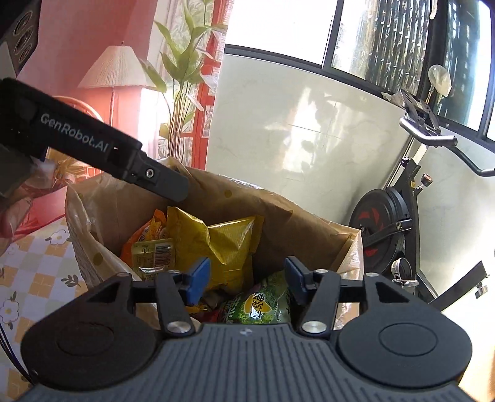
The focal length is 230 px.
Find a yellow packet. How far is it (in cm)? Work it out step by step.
Position in the image: (226, 244)
Edge pixels: (173, 247), (251, 256)
Size in the image = √((251 − 173)² + (256 − 247)²) = 79 px
Real size ≈ 10.1 cm
Depth = focal length × real size ÷ size in the image = 230 × 10.1 ÷ 79 = 29.4 cm
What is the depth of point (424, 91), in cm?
104.0
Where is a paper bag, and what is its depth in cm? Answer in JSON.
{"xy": [223, 198], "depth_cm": 32.2}
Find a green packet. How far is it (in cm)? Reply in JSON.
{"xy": [260, 305], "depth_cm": 25.1}
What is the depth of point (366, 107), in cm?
109.0
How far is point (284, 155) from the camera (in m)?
1.247
